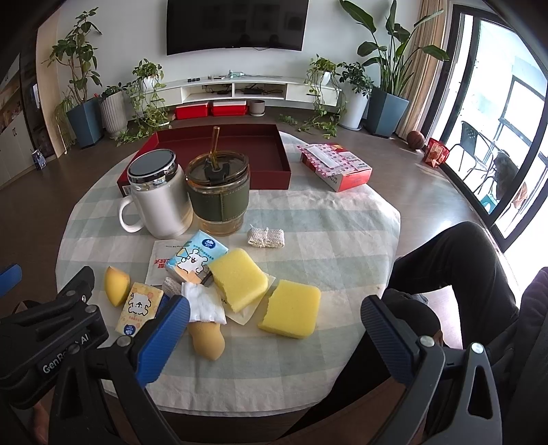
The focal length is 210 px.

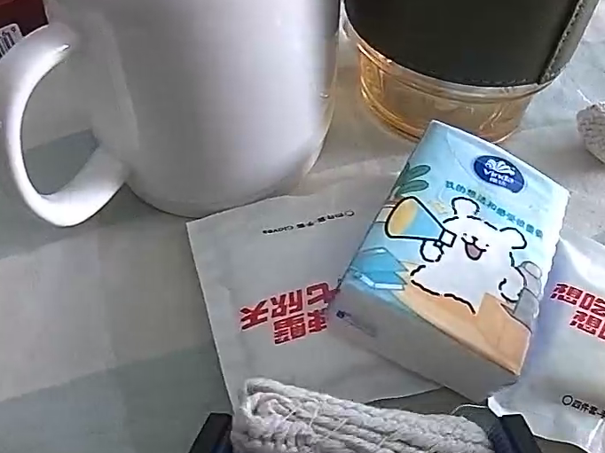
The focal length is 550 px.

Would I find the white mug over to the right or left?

left

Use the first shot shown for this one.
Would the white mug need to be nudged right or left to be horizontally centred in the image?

right

